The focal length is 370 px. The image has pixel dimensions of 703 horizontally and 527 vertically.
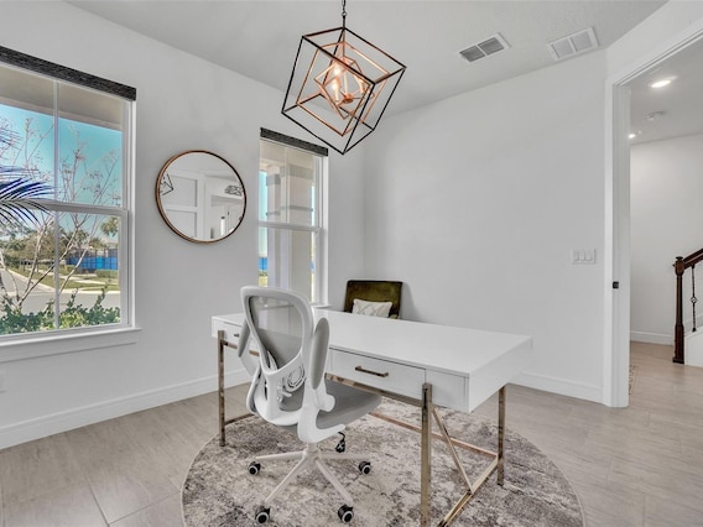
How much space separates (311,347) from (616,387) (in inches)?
103

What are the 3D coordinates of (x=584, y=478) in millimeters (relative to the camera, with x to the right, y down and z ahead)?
(1185, 1091, 1901)

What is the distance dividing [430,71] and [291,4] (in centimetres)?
136

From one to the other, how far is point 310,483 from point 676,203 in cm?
565

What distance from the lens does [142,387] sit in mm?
2692

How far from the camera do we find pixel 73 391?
238cm

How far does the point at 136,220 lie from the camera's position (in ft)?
8.75

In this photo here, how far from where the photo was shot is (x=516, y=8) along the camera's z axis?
241 centimetres

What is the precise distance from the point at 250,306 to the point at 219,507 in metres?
0.92

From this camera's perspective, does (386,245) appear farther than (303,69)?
Yes

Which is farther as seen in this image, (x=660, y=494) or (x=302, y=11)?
(x=302, y=11)

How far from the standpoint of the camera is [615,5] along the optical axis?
2.38 m

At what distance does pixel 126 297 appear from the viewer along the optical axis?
268cm

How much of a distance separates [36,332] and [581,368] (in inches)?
155

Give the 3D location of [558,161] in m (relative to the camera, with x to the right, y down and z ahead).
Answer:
(1.72, -0.85, 3.10)

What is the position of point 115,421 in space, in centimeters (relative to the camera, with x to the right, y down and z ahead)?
(-160, 107, 249)

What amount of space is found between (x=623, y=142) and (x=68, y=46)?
3.92m

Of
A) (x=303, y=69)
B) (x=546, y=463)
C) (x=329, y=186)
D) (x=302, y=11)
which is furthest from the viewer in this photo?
(x=329, y=186)

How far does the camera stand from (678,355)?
13.3 ft

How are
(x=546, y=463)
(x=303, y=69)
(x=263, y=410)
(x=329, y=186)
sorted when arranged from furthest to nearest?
(x=329, y=186) > (x=303, y=69) > (x=546, y=463) > (x=263, y=410)

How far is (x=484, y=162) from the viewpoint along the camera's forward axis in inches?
138

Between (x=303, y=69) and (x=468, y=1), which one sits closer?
(x=468, y=1)

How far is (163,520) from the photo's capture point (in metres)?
1.57
